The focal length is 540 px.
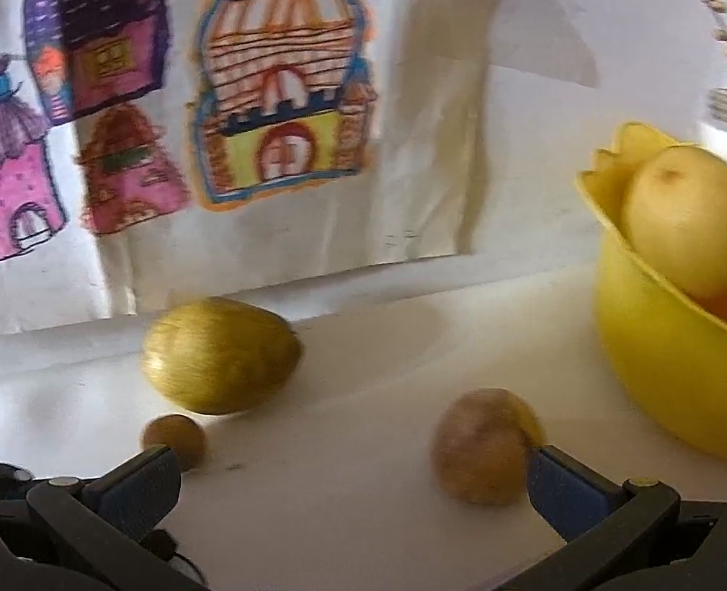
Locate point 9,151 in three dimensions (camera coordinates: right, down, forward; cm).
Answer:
(-15.2, -6.4, 19.0)

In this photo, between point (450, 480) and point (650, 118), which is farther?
point (650, 118)

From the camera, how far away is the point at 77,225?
217 mm

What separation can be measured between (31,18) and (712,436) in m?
0.339

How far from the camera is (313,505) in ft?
0.699

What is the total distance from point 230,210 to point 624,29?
0.763 ft

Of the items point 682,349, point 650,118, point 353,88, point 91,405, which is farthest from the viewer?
point 650,118

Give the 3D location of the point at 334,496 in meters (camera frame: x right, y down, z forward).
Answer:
(-0.012, 0.085, 0.217)

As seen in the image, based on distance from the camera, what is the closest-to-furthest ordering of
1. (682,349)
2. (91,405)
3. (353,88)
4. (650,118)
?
(682,349), (353,88), (91,405), (650,118)

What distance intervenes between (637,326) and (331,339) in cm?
15.6

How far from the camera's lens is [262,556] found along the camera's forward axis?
7.64 inches

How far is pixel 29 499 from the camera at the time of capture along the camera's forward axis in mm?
73

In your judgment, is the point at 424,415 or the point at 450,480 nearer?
the point at 450,480

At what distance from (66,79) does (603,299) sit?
0.875 ft

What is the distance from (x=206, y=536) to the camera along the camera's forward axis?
19.9 centimetres

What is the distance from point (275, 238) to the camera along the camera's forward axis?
259mm

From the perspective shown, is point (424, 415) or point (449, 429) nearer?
point (449, 429)

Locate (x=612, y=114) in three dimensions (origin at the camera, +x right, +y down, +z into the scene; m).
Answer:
(0.146, -0.108, 0.281)

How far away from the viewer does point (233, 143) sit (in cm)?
22.3

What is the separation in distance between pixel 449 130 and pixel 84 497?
0.229m

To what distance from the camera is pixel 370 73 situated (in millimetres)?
225

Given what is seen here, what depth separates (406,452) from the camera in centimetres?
23.5

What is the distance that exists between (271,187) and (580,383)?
0.183m
